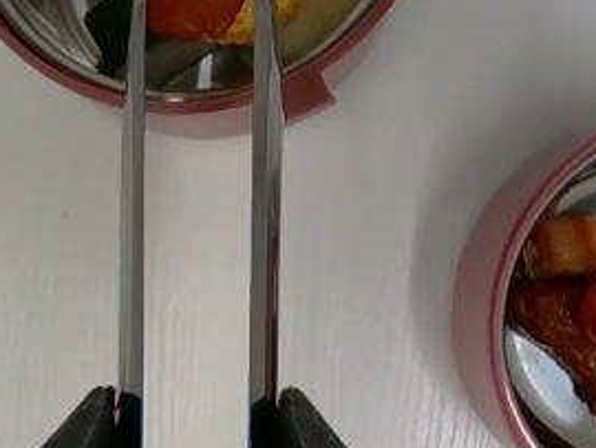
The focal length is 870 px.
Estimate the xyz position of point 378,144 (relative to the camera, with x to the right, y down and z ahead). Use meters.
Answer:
(0.030, -0.030, 0.339)

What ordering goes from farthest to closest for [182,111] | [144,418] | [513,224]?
1. [144,418]
2. [513,224]
3. [182,111]

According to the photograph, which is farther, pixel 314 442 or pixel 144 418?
pixel 144 418

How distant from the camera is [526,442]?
273 mm

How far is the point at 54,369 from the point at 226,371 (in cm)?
6.9

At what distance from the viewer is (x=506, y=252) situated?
0.899 feet

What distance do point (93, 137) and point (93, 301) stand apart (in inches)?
2.53

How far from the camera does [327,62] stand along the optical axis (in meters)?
0.246

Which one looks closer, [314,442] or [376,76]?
[314,442]

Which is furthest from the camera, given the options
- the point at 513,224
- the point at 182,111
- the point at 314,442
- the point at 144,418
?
the point at 144,418

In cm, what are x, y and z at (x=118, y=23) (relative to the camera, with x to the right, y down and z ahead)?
(-6.1, -6.7, 29.2)

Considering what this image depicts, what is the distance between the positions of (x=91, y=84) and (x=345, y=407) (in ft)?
0.534

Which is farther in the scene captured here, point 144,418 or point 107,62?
point 144,418

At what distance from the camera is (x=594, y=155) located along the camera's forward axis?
283mm

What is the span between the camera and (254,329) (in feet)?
1.105

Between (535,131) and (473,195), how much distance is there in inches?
1.31

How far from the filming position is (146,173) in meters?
0.337

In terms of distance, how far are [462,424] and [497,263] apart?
0.290ft

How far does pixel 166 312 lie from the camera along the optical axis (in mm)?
335

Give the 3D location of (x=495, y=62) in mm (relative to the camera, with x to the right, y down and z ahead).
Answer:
(74, -60, 340)

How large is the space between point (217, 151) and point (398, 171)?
70 millimetres

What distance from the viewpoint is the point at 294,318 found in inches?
13.22

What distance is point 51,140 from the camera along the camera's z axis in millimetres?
337
